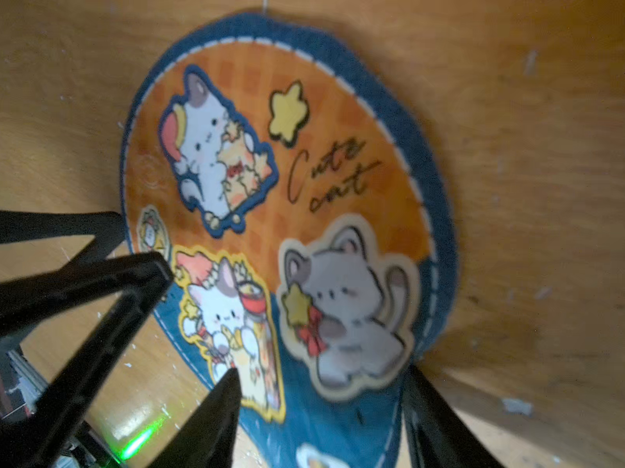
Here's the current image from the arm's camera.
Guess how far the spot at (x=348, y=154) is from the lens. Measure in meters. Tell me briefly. Roughly 0.078 m from the viewpoint.
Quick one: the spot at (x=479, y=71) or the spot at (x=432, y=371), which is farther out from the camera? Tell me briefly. My answer is the spot at (x=432, y=371).
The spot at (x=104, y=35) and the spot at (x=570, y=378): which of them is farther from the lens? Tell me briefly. Probably the spot at (x=104, y=35).
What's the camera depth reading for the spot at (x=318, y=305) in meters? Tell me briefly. Approximately 0.092 m.
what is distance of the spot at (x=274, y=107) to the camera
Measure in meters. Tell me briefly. It's 0.085 m away.
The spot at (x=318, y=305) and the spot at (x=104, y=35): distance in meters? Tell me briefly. Close to 0.145 m.
